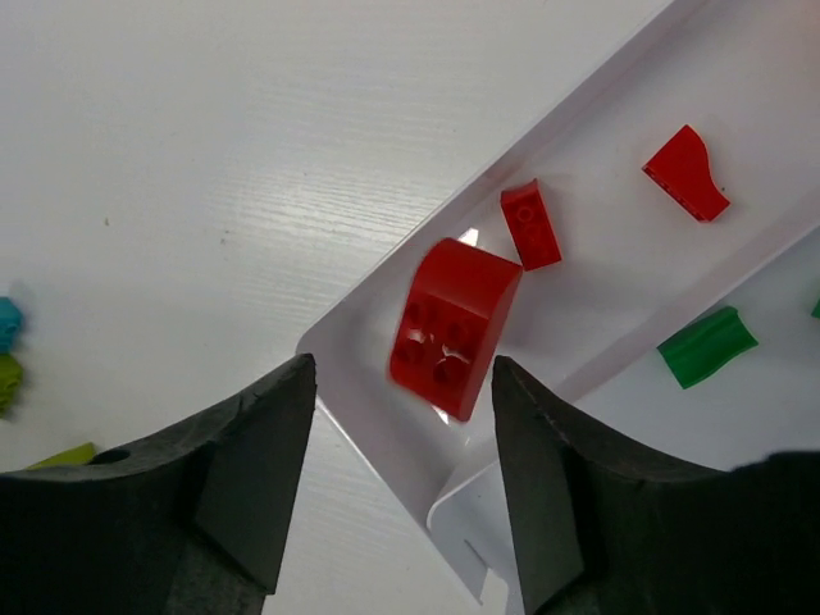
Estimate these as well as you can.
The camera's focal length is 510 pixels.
[request] Closer to the gripper's fingertips: the white tray at (372,423) or the red brick at (455,327)?
A: the white tray
B: the red brick
[reply] B
[request] is the green brick at (705,346) within 20 cm of the gripper fingertips, measured straight-line?
A: Yes
B: No
[reply] A
